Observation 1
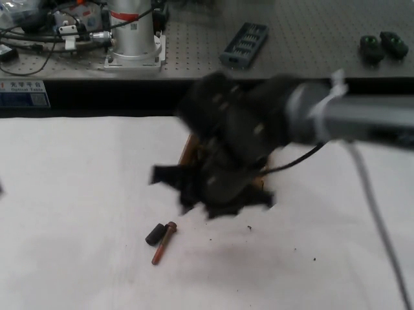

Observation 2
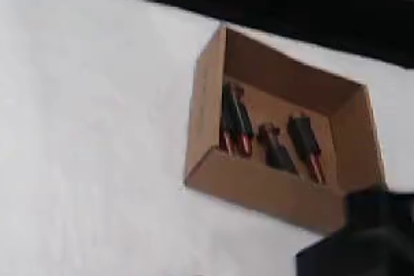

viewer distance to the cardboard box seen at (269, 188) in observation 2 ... 48.8cm
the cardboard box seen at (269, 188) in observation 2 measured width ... 16.0cm
